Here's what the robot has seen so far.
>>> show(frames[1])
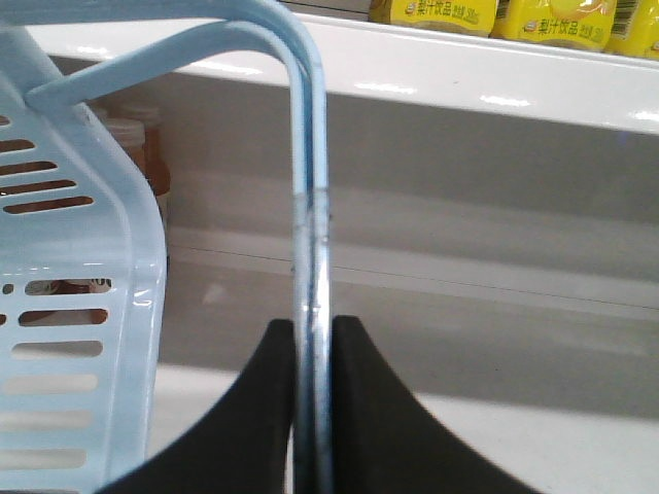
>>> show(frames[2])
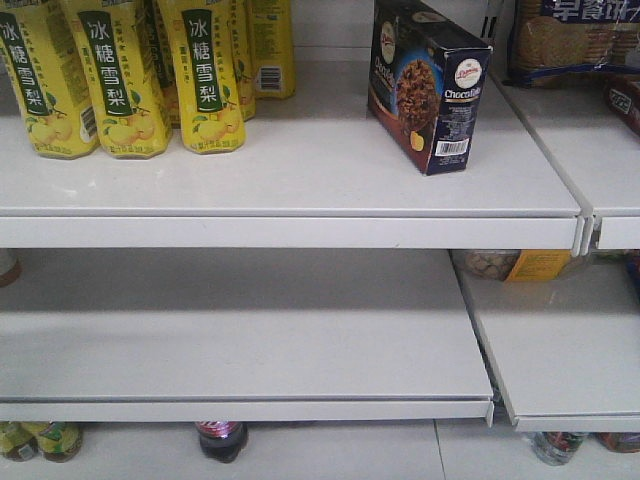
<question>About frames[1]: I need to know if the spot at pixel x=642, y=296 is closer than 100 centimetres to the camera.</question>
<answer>yep</answer>
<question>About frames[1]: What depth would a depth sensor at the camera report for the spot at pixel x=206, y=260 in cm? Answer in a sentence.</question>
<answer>The spot at pixel x=206, y=260 appears at a camera distance of 58.9 centimetres.</answer>
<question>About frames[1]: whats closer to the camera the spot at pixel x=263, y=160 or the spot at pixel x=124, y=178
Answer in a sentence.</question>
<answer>Depth-wise, of the spot at pixel x=263, y=160 and the spot at pixel x=124, y=178, the nearer is the spot at pixel x=124, y=178.</answer>
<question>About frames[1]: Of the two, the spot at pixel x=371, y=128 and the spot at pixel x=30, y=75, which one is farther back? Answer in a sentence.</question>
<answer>Of the spot at pixel x=371, y=128 and the spot at pixel x=30, y=75, the one farther from the camera is the spot at pixel x=371, y=128.</answer>
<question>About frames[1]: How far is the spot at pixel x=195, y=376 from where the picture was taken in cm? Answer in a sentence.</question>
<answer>The scene depth at the spot at pixel x=195, y=376 is 42.4 centimetres.</answer>
